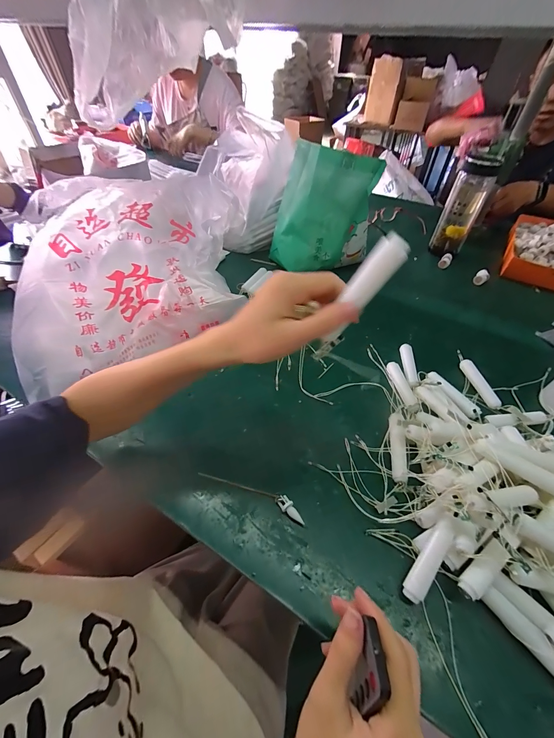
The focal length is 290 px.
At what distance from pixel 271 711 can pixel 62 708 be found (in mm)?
323

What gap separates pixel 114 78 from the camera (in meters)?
0.480

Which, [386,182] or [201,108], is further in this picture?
[386,182]

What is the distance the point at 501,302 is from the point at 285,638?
2.462 ft

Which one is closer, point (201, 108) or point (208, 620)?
point (208, 620)

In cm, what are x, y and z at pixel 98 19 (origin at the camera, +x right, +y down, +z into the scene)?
(-24.8, -48.6, 40.8)

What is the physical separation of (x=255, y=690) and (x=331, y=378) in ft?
1.492

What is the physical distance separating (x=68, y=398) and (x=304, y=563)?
296 mm

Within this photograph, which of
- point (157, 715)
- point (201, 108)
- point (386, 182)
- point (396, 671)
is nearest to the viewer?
point (396, 671)

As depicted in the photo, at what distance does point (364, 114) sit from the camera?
7.018 ft

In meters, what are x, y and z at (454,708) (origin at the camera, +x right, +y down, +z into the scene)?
(0.144, 0.275, 0.238)

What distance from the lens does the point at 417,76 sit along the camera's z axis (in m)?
1.798

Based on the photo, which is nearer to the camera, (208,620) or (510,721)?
(510,721)

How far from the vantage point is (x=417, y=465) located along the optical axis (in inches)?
13.64

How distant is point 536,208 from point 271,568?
1095 mm

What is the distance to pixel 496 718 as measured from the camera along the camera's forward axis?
23.0 centimetres

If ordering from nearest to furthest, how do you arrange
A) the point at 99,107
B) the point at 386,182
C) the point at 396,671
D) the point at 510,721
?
the point at 396,671 → the point at 510,721 → the point at 99,107 → the point at 386,182

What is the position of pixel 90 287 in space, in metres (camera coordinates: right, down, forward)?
(-0.280, -0.122, 0.440)

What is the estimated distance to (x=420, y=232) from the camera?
0.838m

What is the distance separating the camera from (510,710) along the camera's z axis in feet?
0.773

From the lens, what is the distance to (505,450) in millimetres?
323

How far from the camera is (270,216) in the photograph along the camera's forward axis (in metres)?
0.767

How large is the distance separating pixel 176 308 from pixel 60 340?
7.44 inches
